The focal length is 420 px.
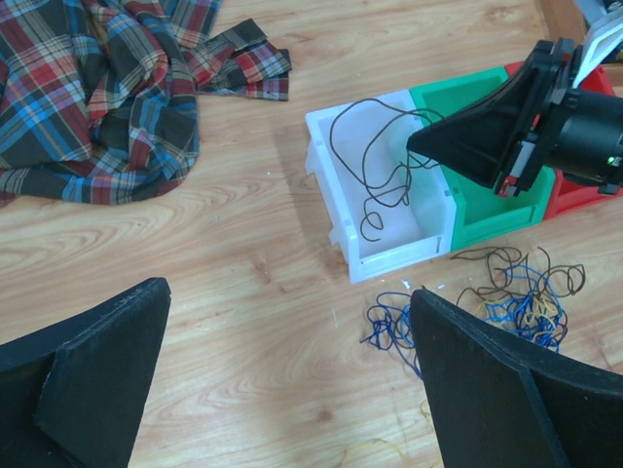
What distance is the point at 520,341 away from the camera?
0.318 feet

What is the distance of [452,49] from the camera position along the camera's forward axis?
0.58m

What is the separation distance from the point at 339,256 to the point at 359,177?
0.10 metres

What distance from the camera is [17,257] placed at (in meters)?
0.44

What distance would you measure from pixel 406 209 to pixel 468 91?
0.15 m

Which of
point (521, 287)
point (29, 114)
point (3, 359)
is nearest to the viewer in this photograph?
point (3, 359)

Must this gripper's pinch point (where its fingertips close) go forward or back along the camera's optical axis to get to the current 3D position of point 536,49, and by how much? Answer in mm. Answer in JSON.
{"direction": "forward", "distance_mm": 147}

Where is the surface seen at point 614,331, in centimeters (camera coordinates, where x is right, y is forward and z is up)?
(36.3, 51.8, -11.8)

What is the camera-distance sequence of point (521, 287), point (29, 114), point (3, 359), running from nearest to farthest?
point (3, 359) < point (29, 114) < point (521, 287)

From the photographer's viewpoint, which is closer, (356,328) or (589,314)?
(356,328)

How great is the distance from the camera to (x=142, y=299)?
122 mm

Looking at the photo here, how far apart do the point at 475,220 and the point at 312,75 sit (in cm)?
27.2

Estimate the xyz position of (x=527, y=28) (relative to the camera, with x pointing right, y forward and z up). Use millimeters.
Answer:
(304, 608, 290)

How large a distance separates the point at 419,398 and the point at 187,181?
14.10 inches

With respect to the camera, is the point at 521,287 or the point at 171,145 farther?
the point at 521,287

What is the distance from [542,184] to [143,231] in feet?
1.47

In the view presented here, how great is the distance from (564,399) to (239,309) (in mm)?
416

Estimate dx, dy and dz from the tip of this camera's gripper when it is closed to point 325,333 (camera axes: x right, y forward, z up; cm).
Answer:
(2.4, 31.9, -9.1)

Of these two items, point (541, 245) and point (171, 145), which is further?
point (541, 245)

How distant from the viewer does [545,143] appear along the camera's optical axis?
29.2cm

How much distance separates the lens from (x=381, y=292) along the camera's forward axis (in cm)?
48.8

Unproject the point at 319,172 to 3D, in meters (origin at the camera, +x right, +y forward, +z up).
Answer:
(0.008, 0.466, 0.068)

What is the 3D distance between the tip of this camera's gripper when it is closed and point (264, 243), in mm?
336

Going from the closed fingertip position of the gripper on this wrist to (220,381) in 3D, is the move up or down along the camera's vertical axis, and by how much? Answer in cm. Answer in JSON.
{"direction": "down", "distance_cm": 13.7}

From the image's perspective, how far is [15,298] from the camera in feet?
1.41

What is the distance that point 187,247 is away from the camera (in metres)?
0.47

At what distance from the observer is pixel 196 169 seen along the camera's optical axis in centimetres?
49.1
